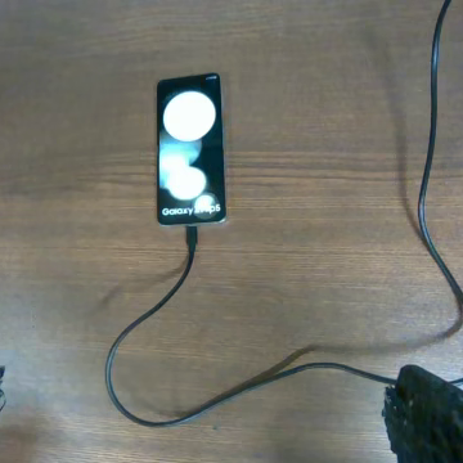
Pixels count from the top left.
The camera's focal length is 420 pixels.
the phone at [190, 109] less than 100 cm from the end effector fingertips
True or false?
True
